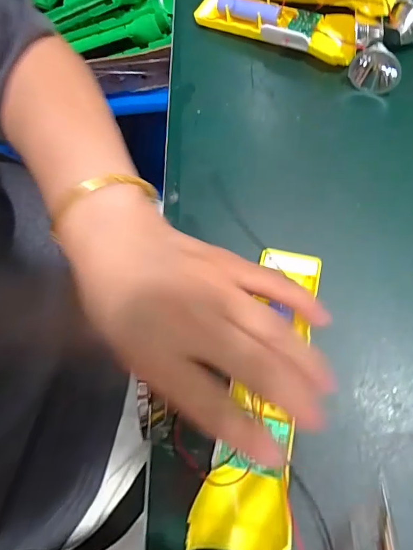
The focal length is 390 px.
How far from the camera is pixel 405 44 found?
299 mm

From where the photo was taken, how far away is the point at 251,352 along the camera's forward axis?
197mm

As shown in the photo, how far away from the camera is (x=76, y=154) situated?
0.839 feet

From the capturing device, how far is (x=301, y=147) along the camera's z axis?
1.028 feet

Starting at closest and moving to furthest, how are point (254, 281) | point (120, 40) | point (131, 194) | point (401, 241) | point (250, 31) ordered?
point (254, 281), point (131, 194), point (401, 241), point (250, 31), point (120, 40)

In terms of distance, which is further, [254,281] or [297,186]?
[297,186]

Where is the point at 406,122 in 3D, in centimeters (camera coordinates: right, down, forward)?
(17.3, -13.1, 29.3)

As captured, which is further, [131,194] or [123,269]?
[131,194]

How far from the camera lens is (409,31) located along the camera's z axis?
11.24 inches

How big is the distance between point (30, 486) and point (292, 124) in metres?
0.319

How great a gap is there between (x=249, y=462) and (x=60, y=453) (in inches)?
5.57

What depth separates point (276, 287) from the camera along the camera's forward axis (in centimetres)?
21.4

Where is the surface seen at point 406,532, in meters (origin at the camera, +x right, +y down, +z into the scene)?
(0.115, 0.137, 0.249)

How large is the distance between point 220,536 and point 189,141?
0.265 m

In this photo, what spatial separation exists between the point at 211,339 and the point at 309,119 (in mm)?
224

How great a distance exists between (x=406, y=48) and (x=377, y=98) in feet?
0.226

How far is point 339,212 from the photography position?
296 millimetres

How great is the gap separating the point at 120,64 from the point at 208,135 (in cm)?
29.4

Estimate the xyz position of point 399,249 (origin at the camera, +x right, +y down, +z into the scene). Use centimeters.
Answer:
(14.6, -2.0, 28.0)

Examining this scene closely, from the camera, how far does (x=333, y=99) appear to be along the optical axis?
316mm

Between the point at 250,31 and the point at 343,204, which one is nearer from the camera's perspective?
the point at 343,204

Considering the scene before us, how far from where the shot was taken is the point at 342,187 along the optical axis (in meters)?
0.296

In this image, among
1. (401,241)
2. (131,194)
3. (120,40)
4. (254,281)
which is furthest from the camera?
(120,40)
